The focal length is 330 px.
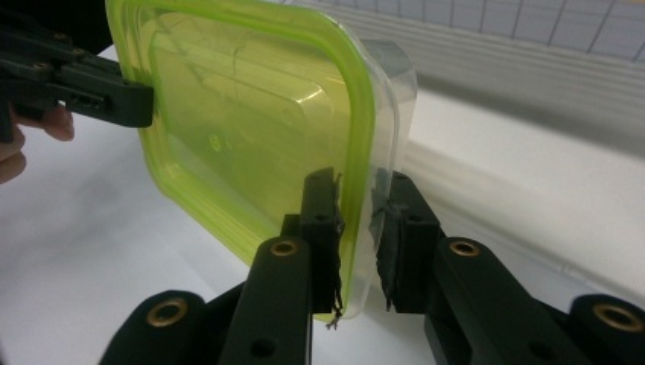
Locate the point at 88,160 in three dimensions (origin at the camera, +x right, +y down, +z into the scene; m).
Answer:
(-0.233, -0.022, 0.329)

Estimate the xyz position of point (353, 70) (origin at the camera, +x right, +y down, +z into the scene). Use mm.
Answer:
(8, -27, 80)

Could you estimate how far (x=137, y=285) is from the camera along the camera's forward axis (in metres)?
0.235

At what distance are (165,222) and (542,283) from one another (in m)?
0.257

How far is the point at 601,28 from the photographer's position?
0.222 m

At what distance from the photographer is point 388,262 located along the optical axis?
0.279ft

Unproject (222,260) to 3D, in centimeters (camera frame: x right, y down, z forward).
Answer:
(-6.9, 5.5, 22.9)

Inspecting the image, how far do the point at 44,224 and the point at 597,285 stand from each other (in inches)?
15.95

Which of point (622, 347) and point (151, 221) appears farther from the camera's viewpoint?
point (151, 221)

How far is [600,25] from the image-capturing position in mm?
222

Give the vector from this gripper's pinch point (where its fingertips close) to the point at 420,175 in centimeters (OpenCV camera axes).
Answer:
(5.4, -1.1, 9.9)

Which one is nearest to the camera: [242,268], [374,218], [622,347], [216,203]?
[622,347]

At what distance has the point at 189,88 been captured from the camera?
0.164 m

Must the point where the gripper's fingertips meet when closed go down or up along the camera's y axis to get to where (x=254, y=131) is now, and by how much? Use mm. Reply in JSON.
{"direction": "up", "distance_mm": 31}

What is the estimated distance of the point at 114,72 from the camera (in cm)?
17.1

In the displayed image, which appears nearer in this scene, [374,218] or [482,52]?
[374,218]

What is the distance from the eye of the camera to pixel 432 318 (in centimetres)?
7.6

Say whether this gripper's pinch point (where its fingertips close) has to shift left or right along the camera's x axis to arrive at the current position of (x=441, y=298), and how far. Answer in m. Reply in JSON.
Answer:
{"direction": "right", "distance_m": 0.017}

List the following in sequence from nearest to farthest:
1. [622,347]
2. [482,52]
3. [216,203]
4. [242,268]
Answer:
1. [622,347]
2. [216,203]
3. [242,268]
4. [482,52]

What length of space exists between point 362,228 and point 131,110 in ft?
0.454

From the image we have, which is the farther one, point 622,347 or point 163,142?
point 163,142

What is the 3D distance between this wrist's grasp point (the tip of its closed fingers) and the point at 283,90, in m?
0.053

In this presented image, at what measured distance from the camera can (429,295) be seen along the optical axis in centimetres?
7.8

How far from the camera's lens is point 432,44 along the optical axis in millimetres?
275

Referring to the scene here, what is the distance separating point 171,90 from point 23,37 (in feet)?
0.271

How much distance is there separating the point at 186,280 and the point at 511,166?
0.735 feet

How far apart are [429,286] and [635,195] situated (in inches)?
6.61
